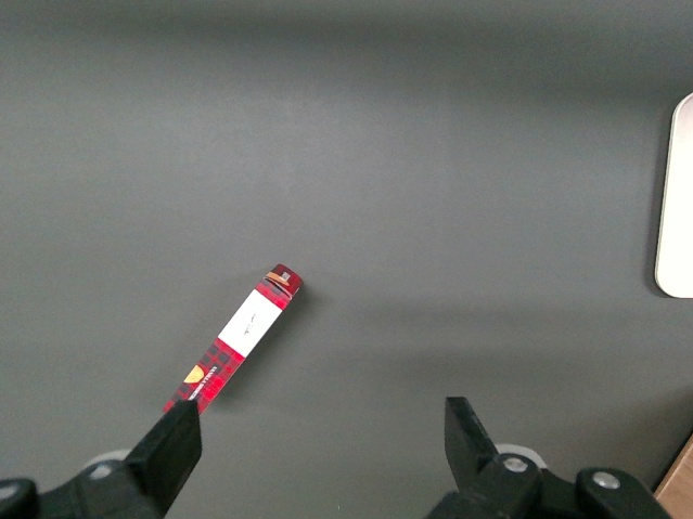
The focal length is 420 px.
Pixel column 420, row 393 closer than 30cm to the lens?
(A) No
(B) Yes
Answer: A
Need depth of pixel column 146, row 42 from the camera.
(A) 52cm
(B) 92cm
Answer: A
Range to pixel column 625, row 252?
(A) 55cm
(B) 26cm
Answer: A
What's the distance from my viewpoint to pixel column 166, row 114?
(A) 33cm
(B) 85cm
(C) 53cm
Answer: C
